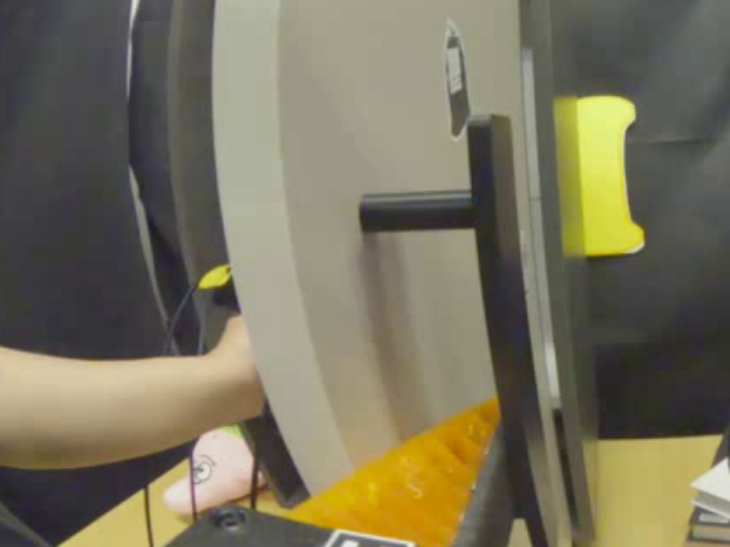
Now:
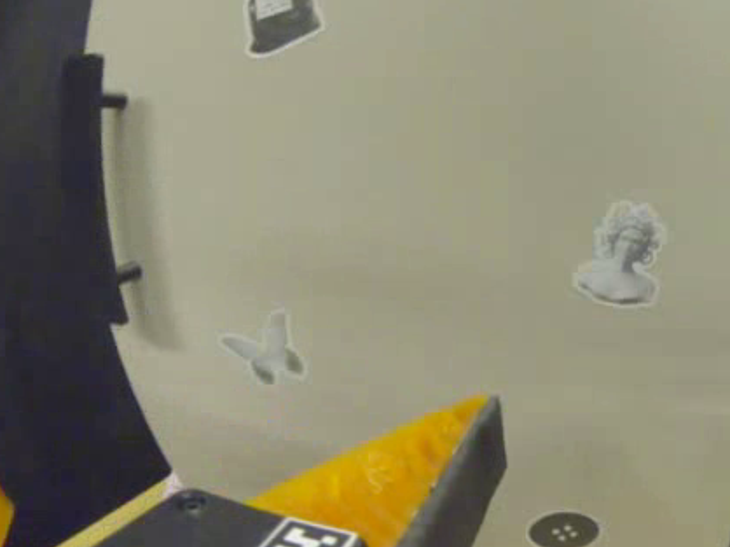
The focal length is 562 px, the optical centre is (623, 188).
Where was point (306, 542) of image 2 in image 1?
on the gripper
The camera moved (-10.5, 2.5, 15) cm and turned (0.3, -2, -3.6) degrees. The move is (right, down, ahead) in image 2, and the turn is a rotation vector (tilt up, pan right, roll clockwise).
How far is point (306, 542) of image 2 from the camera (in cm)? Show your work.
Same point in image 1: it moves with the camera, so can't triangulate
Depth ≈ 6.1 cm
